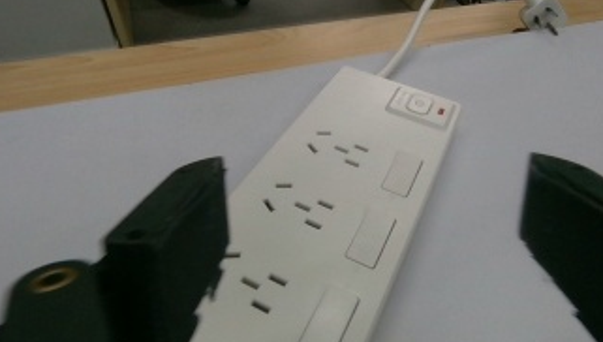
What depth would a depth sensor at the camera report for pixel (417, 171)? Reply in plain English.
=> Pixel (417, 171) lies at roughly 8.3 inches from the camera.
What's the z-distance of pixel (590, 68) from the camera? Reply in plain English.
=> The distance between the lens and pixel (590, 68) is 12.8 inches.
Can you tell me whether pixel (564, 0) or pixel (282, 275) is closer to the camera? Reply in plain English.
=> Between pixel (564, 0) and pixel (282, 275), the one more in the foreground is pixel (282, 275).
